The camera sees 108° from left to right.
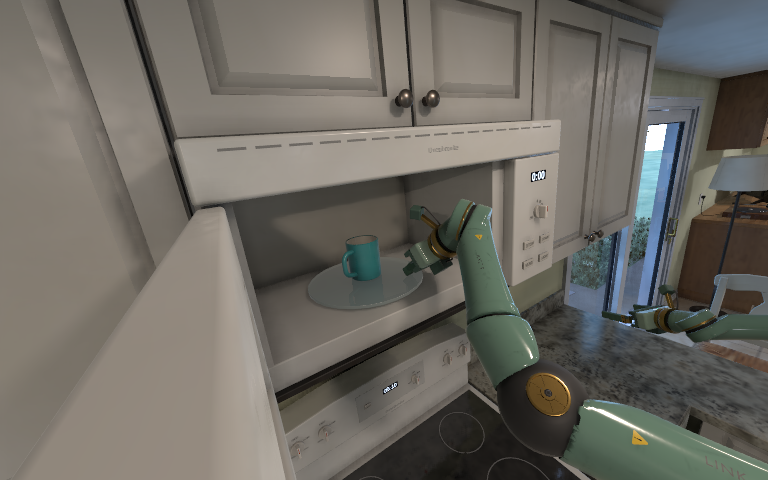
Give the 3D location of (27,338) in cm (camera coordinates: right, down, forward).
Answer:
(-40.0, 11.1, 31.3)

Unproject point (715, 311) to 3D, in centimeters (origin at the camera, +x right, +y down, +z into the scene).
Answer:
(175.4, 37.8, 147.5)

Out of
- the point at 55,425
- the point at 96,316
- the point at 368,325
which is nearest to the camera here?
the point at 55,425

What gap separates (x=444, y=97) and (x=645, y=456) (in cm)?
58.0

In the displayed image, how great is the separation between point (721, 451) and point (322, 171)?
47.4 centimetres

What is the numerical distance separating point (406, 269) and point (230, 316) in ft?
1.937

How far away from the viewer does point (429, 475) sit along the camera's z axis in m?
0.867

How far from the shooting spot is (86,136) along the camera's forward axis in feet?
1.022

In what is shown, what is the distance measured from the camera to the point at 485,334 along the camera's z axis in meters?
0.340

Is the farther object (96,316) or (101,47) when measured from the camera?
(96,316)

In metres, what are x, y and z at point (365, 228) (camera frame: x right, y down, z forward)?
(-0.056, -0.035, 0.850)

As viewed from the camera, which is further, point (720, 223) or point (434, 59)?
point (720, 223)

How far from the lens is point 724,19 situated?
107.2cm

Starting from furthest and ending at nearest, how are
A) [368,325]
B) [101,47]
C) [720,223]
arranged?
[720,223] > [368,325] > [101,47]

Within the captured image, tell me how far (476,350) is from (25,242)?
52.2 centimetres

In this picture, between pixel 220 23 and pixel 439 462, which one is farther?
pixel 439 462

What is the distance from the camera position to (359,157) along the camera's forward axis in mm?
402

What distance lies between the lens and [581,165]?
0.889 m

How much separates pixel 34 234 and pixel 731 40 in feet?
8.321

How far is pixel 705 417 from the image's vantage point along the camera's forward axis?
0.965m

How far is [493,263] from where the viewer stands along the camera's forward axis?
1.344ft

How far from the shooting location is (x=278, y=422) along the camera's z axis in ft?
0.954

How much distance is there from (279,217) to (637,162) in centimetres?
136.9
